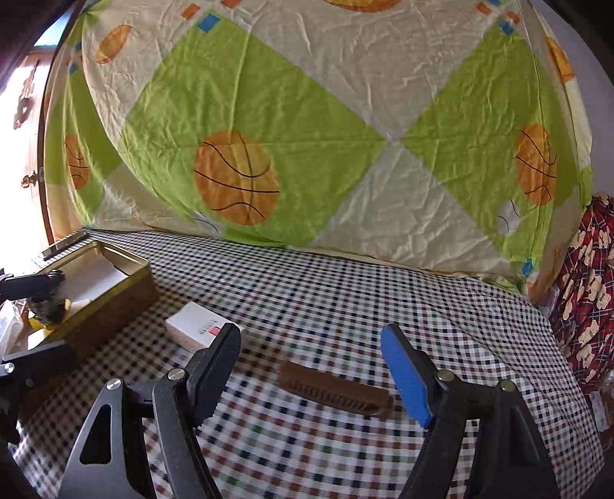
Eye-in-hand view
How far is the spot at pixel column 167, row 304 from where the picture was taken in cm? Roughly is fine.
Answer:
26 centimetres
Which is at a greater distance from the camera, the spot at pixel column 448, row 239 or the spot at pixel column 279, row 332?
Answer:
the spot at pixel column 448, row 239
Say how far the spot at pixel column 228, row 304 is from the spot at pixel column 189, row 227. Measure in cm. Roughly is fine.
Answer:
24 centimetres
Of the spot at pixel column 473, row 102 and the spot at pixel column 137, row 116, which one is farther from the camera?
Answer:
the spot at pixel column 137, row 116
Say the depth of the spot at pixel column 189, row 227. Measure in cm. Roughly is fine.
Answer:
42 centimetres
